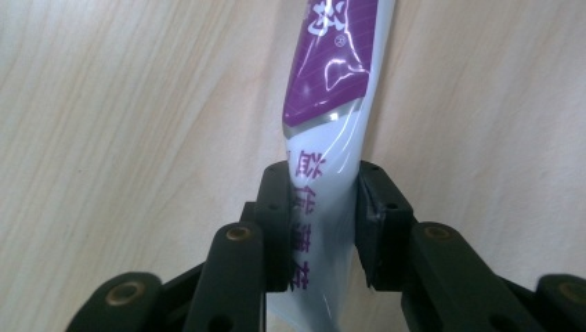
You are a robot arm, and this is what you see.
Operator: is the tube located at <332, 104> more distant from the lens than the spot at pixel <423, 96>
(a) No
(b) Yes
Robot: (a) No
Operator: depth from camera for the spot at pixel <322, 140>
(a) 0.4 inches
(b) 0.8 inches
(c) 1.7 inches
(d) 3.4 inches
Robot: (d) 3.4 inches
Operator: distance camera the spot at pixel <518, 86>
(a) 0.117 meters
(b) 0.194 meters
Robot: (a) 0.117 meters
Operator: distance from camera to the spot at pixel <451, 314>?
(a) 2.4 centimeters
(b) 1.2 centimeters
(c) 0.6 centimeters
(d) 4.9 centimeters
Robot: (d) 4.9 centimeters
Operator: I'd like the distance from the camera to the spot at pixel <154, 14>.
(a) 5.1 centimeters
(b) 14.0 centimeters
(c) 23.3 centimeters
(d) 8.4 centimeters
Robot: (b) 14.0 centimeters
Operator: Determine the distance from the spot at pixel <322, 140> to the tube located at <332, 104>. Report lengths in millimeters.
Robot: 11 millimeters
